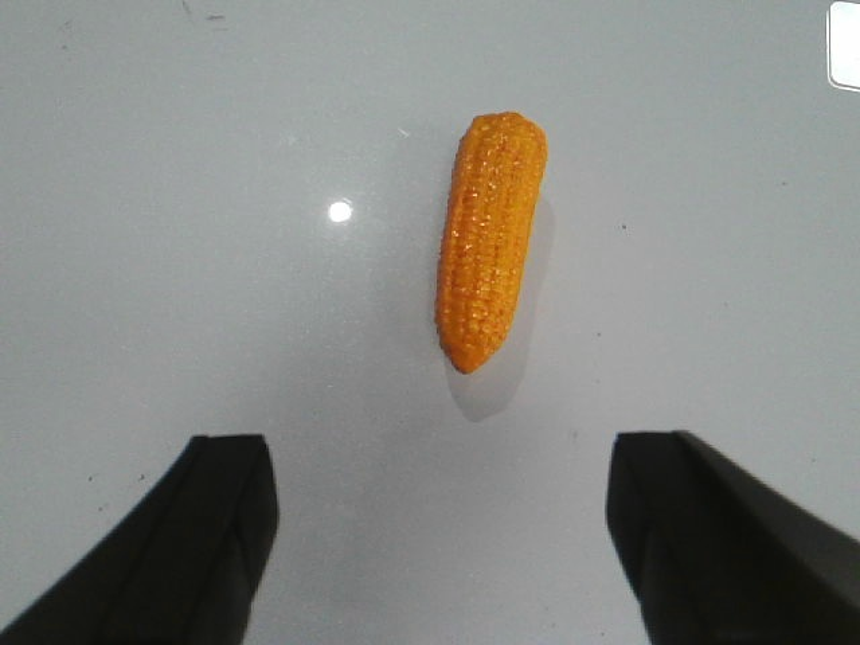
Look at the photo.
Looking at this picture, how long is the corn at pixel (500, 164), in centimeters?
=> ~13.3 centimeters
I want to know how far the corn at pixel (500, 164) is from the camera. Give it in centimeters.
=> ~32.6 centimeters
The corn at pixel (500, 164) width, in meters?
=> ~0.041 meters
